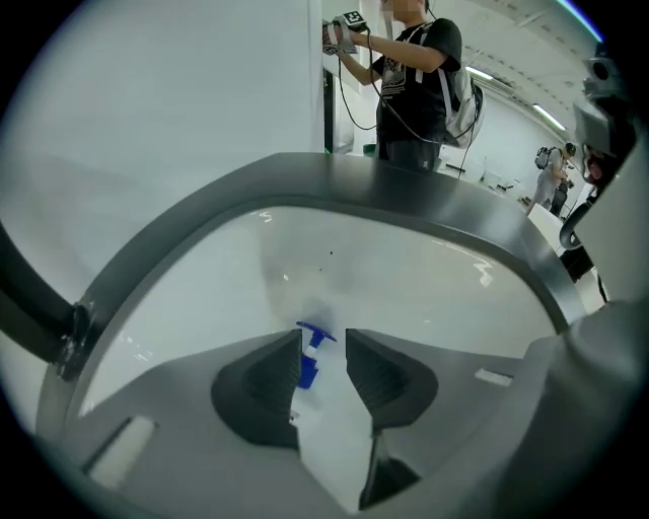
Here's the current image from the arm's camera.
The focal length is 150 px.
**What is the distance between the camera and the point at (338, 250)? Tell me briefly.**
Estimated at 5.5 inches.

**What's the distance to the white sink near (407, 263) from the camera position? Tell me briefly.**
Estimated at 4.8 inches.

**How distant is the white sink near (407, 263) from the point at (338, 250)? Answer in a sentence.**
They're about 2.4 inches apart.

